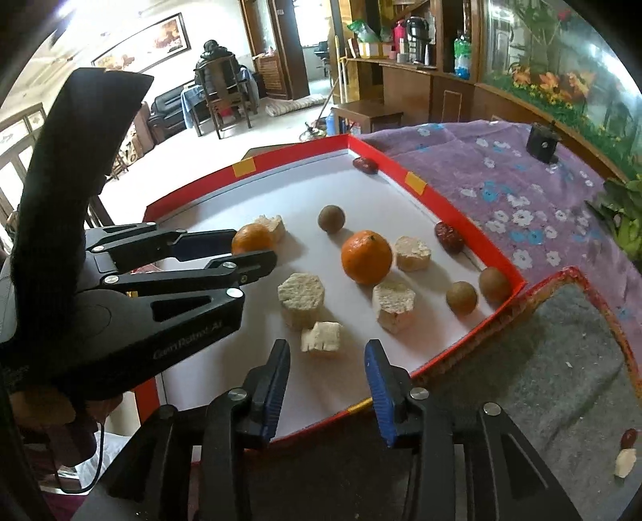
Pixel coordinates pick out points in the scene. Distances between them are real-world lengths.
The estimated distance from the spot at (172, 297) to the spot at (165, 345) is 0.9 inches.
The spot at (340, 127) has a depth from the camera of 51.6 inches.
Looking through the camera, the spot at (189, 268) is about 7.3 inches away.
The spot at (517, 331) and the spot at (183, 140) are 152.2 inches apart.
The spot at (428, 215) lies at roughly 8.0 inches from the camera.
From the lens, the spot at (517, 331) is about 5.3 inches away.
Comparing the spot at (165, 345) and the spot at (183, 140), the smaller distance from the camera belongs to the spot at (165, 345).
